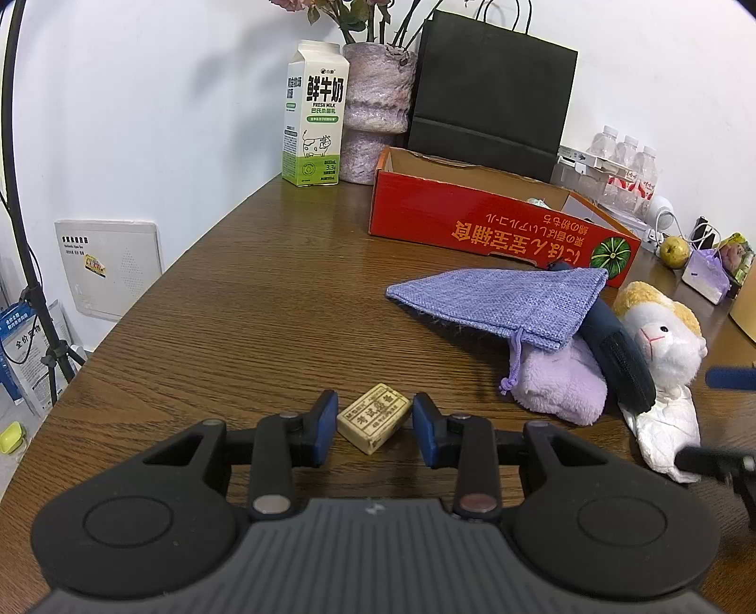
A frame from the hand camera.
The printed eraser at (373, 418) to the far-edge carton at (314, 114), how far (cm)?
Answer: 45.7 centimeters
From this photo, how wide is the printed eraser (cm)?
Answer: 2.2 centimeters
Can you estimate how long the printed eraser is (cm)?
Answer: 3.2 centimeters
between the open red cardboard box and the far-edge carton which is further from camera
Answer: the far-edge carton
